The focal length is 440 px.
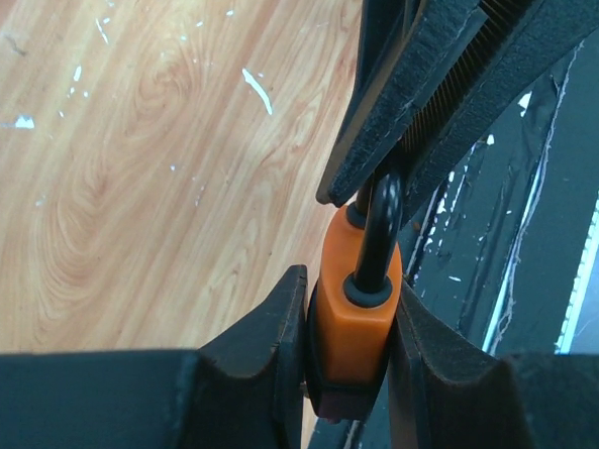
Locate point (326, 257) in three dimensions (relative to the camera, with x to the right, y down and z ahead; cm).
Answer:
(0.7, 0.8, 10.0)

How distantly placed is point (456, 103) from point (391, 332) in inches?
2.15

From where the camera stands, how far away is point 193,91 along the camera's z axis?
28.6 cm

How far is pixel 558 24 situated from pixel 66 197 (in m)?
0.27

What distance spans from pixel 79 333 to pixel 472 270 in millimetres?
248

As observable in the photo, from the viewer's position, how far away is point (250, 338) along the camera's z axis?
89 mm

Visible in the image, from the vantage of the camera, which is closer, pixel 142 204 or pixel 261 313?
pixel 261 313

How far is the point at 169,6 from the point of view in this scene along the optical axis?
289 mm

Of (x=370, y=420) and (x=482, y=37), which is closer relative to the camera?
(x=482, y=37)

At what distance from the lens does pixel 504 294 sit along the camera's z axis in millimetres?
290

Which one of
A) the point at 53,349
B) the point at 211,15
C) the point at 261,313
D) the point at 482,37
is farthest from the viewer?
the point at 211,15

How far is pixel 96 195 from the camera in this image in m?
0.27

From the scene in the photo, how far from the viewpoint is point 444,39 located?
0.07 metres

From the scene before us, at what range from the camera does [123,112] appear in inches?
11.04

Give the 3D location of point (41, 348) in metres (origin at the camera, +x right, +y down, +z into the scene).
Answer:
(-0.143, 0.070, 0.264)

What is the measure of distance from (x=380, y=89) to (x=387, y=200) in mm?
21

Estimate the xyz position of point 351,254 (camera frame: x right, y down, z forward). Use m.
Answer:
(0.012, 0.007, 0.099)

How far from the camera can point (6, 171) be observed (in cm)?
27.2

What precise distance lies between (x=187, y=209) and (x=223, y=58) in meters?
0.10

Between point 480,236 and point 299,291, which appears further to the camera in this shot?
point 480,236

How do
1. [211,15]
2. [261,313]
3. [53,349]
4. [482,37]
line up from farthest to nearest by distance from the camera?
[211,15]
[53,349]
[261,313]
[482,37]

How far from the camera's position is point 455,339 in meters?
0.08

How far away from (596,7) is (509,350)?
0.27 meters
